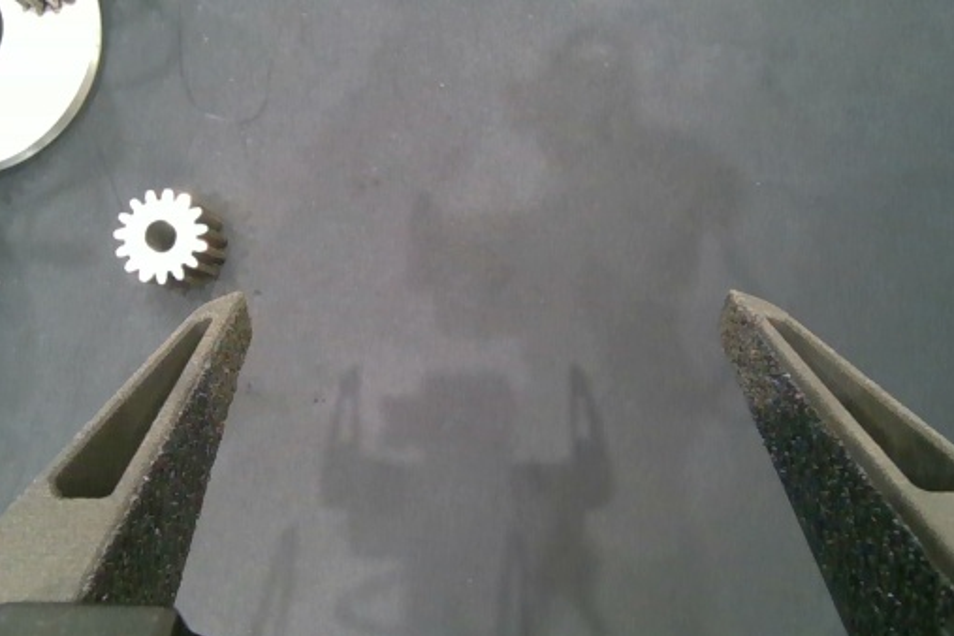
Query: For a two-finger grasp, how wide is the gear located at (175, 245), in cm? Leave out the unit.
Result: 4.5
